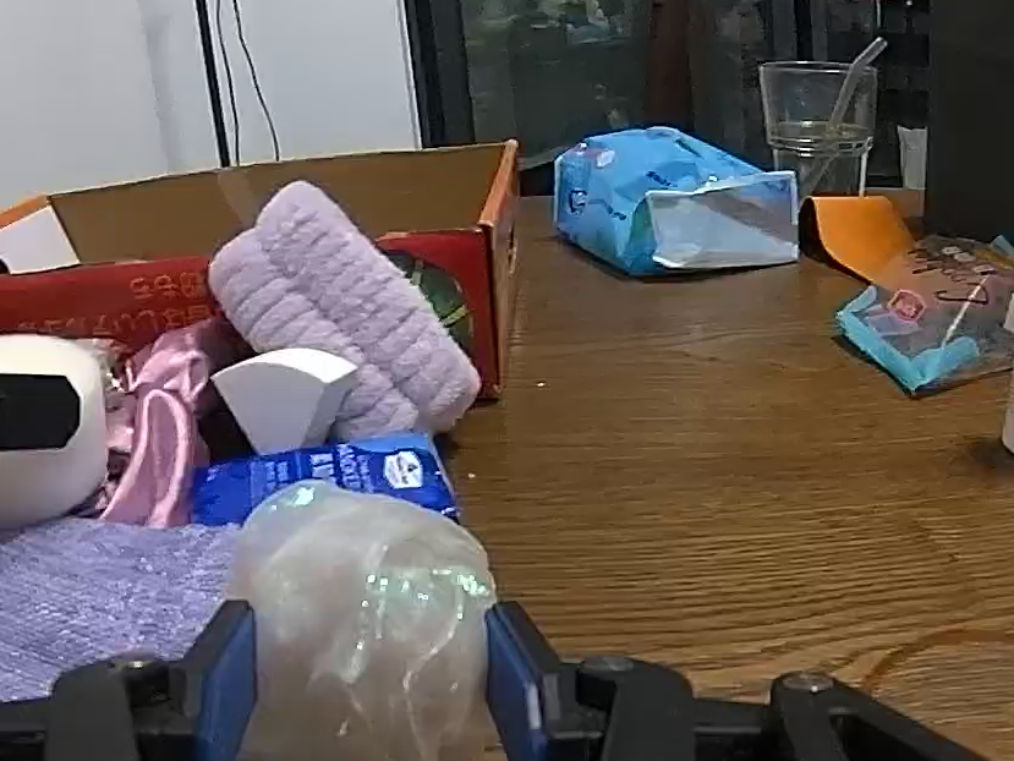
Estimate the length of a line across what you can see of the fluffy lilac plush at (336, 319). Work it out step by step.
Real span ≈ 9.5 cm
Edges: (252, 228), (438, 429)
Apparent span = √((438 − 252)² + (429 − 228)²) = 274 px
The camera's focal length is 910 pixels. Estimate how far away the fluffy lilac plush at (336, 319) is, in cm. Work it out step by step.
Distance from the camera = focal length × real span / apparent span = 910 × 9.5 / 274 = 31.6 cm
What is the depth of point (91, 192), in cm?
59.4
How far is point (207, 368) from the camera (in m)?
0.322
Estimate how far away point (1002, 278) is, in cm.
31.9
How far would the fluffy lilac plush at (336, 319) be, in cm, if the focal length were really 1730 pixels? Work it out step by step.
Distance from the camera = focal length × real span / apparent span = 1730 × 9.5 / 274 = 60.0 cm
